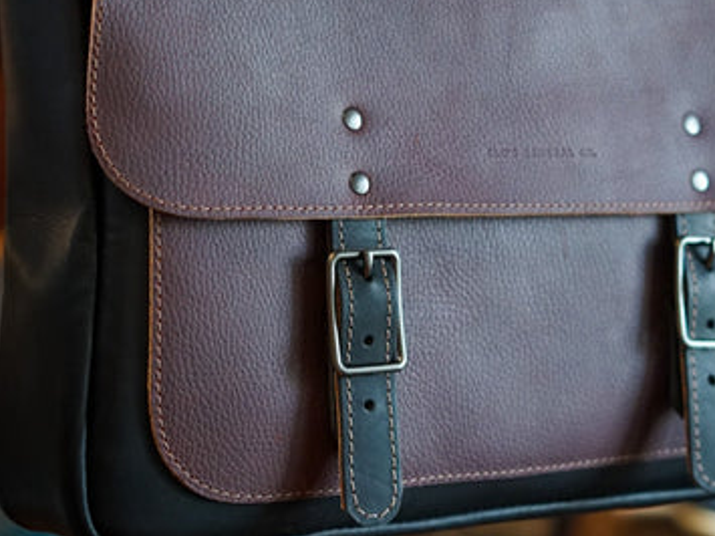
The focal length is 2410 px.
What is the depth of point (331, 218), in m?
1.036
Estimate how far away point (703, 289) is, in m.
1.138
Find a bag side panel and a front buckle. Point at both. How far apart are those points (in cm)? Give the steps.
Bag side panel: pixel (47, 184), depth ≈ 101.4 cm
Front buckle: pixel (333, 311), depth ≈ 102.3 cm
Gap in the image plane ≈ 13.2 cm
Depth gap = 102.3 - 101.4 = 0.9 cm
Distance = √(gap in the image plane² + depth gap²) = √(13.2² + 0.9²) = 13.2 cm
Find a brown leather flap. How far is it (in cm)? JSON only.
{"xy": [466, 19], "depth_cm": 107.2}
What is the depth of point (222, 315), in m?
1.015
